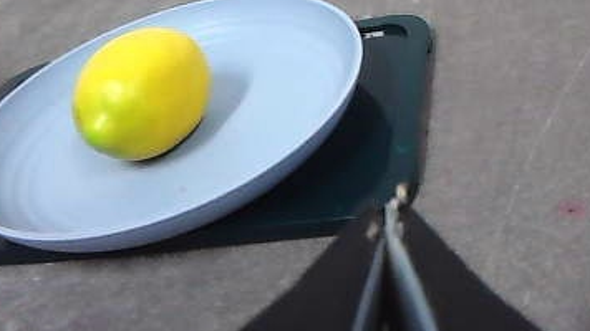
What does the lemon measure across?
about 0.069m

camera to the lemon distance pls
about 0.331m

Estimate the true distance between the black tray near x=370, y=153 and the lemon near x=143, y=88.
about 0.104m

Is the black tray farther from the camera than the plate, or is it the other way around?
the plate

